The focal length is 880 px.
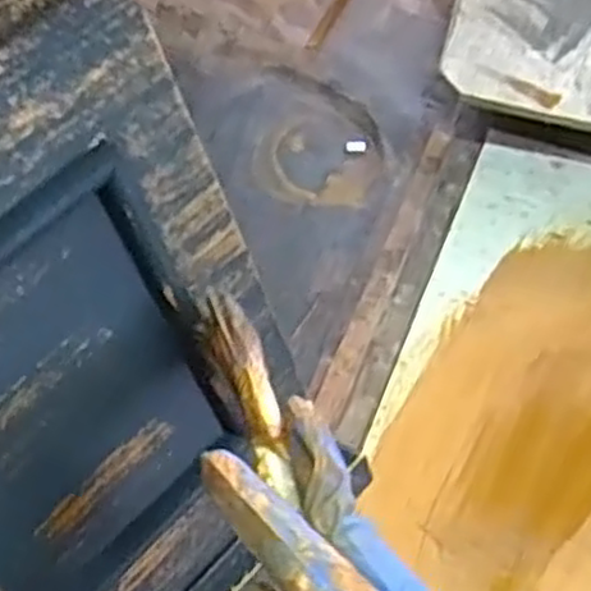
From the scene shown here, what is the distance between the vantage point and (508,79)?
617 millimetres

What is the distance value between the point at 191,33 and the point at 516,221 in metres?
0.28

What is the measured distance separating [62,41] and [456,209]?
1.330ft

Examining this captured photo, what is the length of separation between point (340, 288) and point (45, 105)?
13.85 inches

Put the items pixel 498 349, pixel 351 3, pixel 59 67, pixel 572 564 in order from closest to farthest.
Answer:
1. pixel 59 67
2. pixel 572 564
3. pixel 498 349
4. pixel 351 3

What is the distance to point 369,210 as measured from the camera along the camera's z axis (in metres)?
0.63

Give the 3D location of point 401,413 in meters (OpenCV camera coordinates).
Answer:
(0.064, 0.074, 0.552)

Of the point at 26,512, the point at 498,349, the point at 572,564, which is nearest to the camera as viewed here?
the point at 26,512

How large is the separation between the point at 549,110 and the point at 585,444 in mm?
215

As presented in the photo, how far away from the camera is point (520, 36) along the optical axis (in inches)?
25.07

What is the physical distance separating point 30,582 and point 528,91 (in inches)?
18.14

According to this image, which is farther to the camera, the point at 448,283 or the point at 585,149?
the point at 585,149

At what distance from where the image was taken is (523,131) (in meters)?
0.66

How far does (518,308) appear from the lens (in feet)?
1.93

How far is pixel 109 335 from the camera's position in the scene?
0.989 ft

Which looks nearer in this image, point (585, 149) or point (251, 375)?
point (251, 375)

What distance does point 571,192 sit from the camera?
641 mm

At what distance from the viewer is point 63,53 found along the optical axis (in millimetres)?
266

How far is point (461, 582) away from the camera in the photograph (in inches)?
19.65

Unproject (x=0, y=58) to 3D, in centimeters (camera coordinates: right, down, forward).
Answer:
(-8.4, -6.7, 25.2)

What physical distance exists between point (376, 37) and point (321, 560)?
0.54 meters

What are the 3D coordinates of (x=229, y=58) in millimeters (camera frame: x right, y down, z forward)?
(-51, -173, 680)

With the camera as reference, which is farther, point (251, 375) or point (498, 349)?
point (498, 349)
